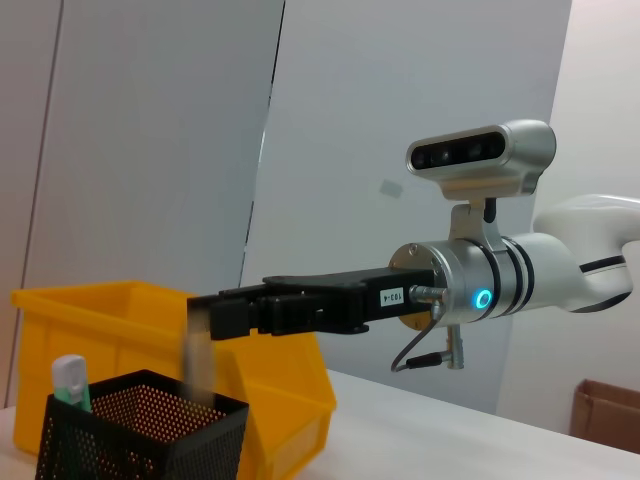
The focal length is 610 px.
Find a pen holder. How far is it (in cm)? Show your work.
Location: (105, 439)
Opposite edges: (43, 425), (245, 425)
Apparent size = 245 - 43 = 202 px
True size: about 9.6 cm
Distance from the camera = focal length * true size / apparent size = 610 * 9.6 / 202 = 29.0 cm
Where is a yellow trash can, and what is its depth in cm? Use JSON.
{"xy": [125, 325], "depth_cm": 41.2}
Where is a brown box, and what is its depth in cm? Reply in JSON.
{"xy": [605, 417], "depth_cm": 290.3}
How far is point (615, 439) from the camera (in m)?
2.897
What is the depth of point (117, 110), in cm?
59.9
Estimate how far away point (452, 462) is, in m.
0.586
